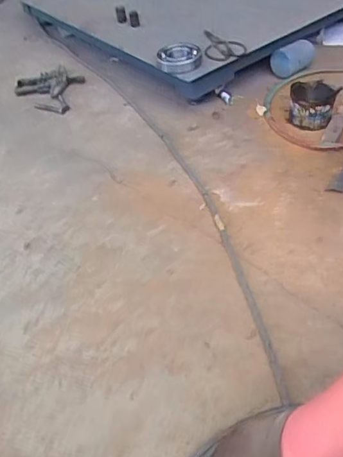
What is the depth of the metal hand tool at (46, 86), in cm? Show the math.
Edge pixels: (16, 81), (70, 107)
Physical size across the line of sight ≈ 16.2 cm
Size in pixels = √((70 - 16)² + (107 - 81)²) = 60 px
Focal length ≈ 450 px
Depth = focal length × physical size / size in pixels = 450 × 16.2 / 60 = 121.5 cm
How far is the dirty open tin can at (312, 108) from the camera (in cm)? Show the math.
Edge pixels: (289, 88), (342, 88)
Physical size across the line of sight ≈ 12.4 cm
Size in pixels = 342 - 289 = 53 px
Depth = focal length × physical size / size in pixels = 450 × 12.4 / 53 = 105.3 cm
